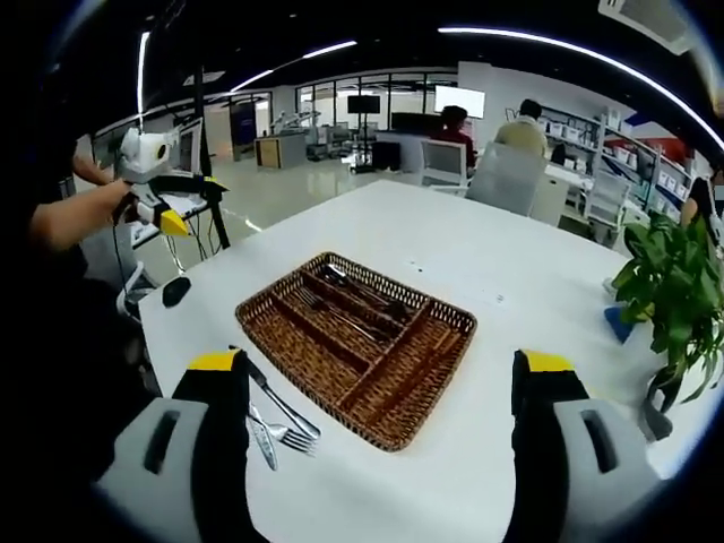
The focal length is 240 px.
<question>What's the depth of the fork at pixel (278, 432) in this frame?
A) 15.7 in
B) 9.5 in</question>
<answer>B) 9.5 in</answer>
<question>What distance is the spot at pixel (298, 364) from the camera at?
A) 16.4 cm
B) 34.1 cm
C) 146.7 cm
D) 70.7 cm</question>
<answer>B) 34.1 cm</answer>
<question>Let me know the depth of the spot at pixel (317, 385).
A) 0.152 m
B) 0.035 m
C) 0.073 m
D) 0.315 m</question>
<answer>D) 0.315 m</answer>
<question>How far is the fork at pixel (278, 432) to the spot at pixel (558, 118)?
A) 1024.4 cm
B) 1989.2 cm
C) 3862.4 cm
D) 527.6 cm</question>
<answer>D) 527.6 cm</answer>
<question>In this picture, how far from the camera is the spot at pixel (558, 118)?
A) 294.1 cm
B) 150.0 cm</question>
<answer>A) 294.1 cm</answer>
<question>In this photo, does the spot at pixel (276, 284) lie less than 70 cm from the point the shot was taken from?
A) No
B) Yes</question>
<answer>B) Yes</answer>
